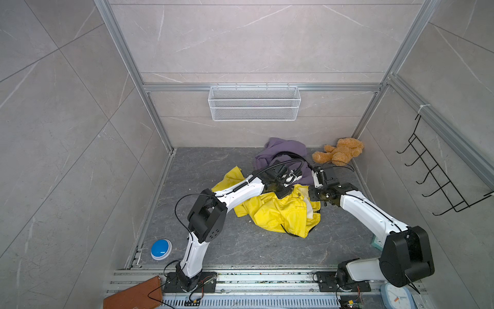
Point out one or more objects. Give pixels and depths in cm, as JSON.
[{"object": "brown teddy bear", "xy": [346, 149], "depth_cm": 110.9}, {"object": "black wire hook rack", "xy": [416, 145], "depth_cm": 77.5}]
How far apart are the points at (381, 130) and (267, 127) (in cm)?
61.1
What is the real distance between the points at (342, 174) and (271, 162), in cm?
42.7
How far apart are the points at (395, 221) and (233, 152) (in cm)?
91.7
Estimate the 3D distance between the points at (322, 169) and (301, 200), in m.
0.22
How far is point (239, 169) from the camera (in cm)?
110.1
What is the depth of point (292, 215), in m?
0.84
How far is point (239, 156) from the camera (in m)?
1.19
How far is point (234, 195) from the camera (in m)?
0.56
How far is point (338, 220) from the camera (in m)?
0.92
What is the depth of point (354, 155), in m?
1.07
